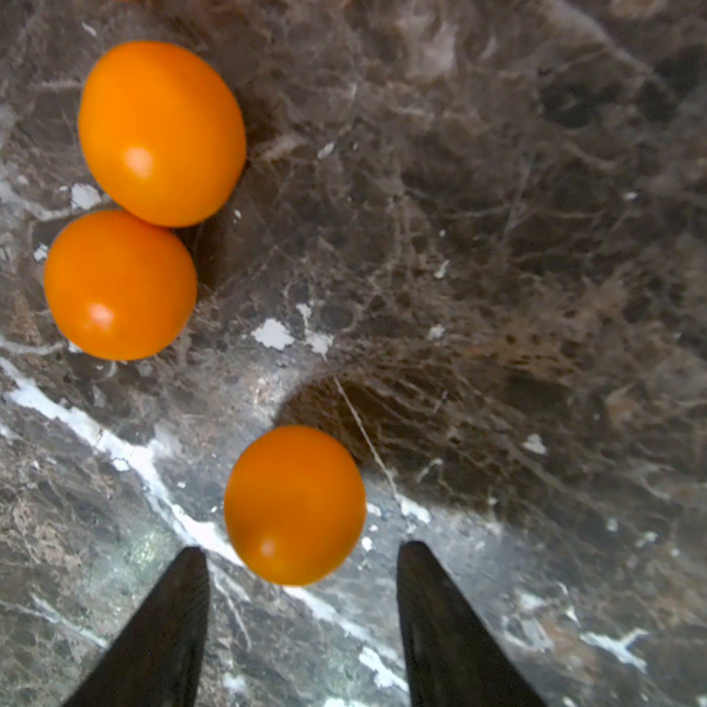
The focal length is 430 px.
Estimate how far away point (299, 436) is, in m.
0.099
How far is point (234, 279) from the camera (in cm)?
11.1
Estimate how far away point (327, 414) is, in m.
0.113
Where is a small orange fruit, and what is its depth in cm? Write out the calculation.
Pixel: (294, 492)
Edges: (236, 551), (352, 459)
Apparent size = √((352 − 236)² + (551 − 459)²) = 148 px
Real size ≈ 3.2 cm
Depth = focal length × real size ÷ apparent size = 430 × 3.2 ÷ 148 = 9.3 cm
